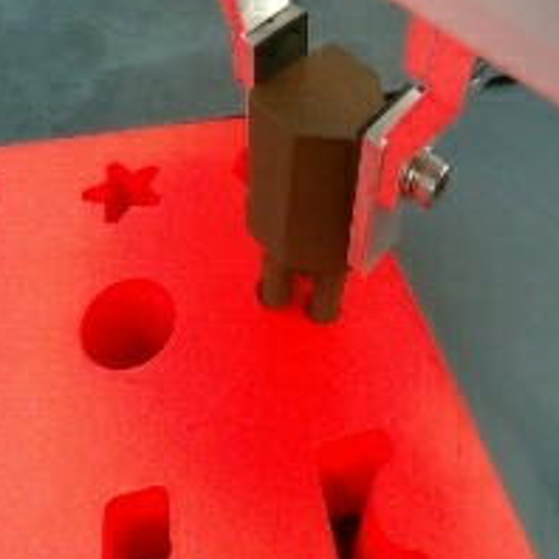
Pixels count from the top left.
| distance from camera to the spot at <520, 470> | 193 mm. |
| distance from camera to the spot at <455, 213> | 294 mm. |
| distance from camera to the spot at <97, 249> | 190 mm. |
| distance from camera to the spot at <88, 230> | 197 mm. |
| distance from camera to the spot at <151, 467> | 137 mm. |
| distance from camera to the spot at <464, 461> | 140 mm. |
| the spot at <97, 249> to the spot at <455, 213> straight line | 223 mm. |
